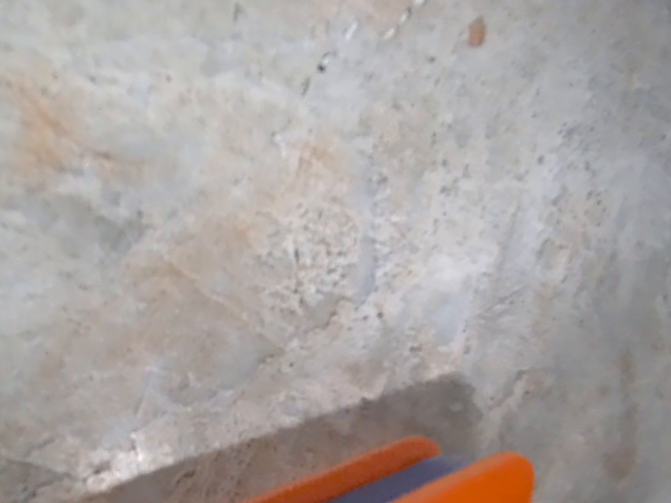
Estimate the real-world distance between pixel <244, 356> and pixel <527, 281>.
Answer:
Around 0.060 meters
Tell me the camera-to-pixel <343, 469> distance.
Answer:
Around 0.101 meters
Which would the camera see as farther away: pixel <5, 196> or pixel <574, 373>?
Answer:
Pixel <574, 373>
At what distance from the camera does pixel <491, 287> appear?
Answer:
Around 0.121 meters
